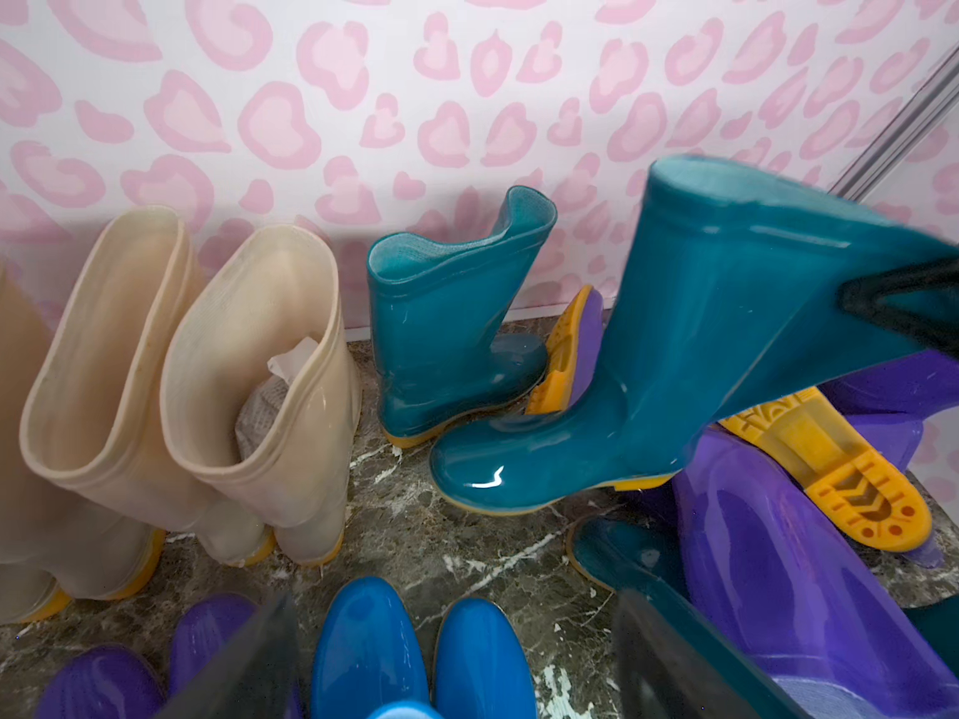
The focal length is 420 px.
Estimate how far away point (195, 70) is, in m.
0.34
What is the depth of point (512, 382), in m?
0.51
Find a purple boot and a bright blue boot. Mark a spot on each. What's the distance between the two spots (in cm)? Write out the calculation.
Purple boot: pixel (101, 696), depth ≈ 30.9 cm
Bright blue boot: pixel (485, 699), depth ≈ 32.7 cm
Difference across the image ≈ 28.5 cm
Depth difference = 32.7 - 30.9 = 1.8 cm
Distance = √(difference across the image² + depth difference²) = √(28.5² + 1.8²) = 28.6 cm
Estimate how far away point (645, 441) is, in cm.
30.7
